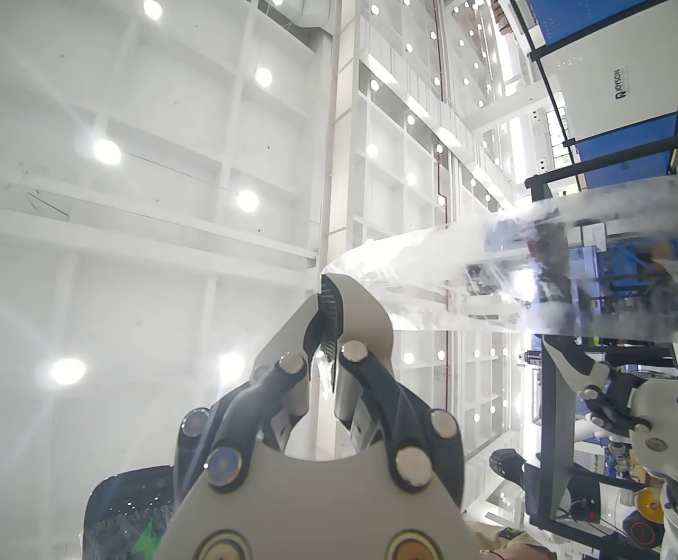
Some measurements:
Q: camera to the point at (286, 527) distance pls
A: Depth: 6.7 centimetres.
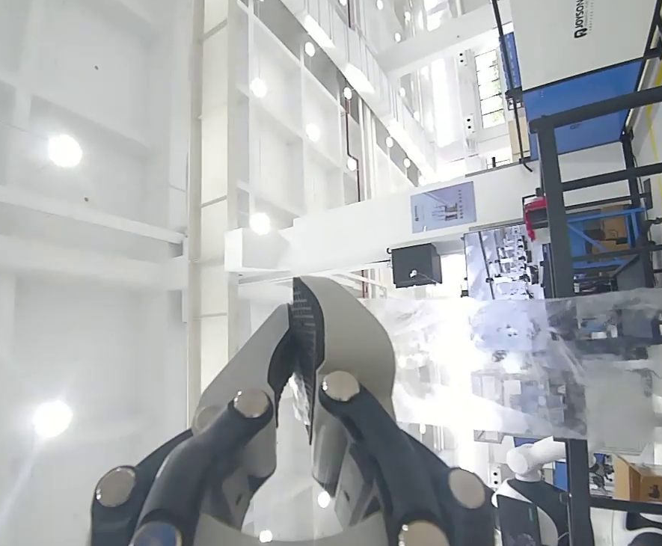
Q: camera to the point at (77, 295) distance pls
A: Depth: 291.4 centimetres.
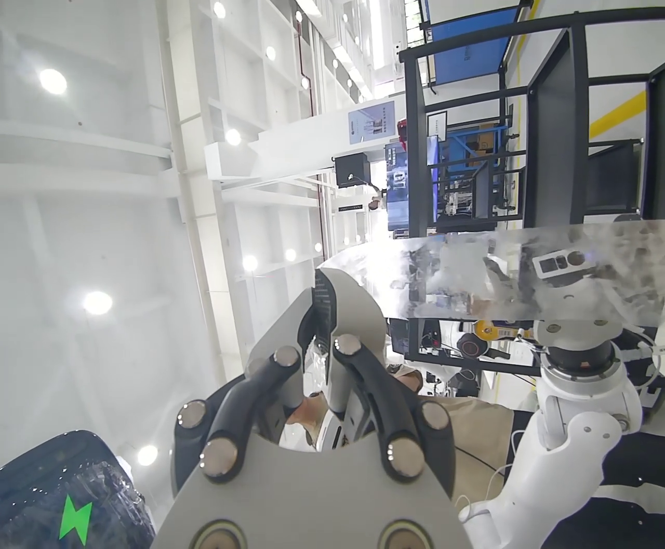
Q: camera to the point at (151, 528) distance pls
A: Depth: 29.3 centimetres.
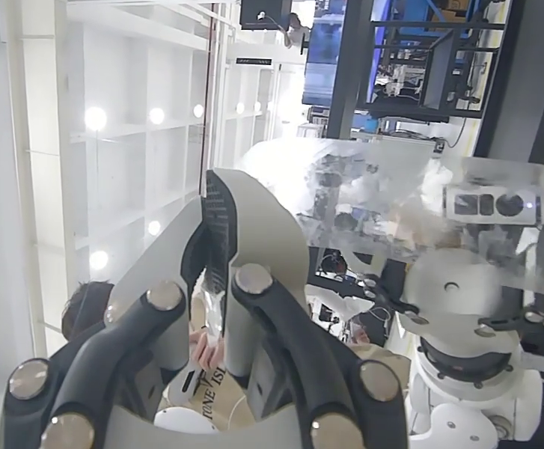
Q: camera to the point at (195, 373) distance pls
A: Depth: 87.7 centimetres.
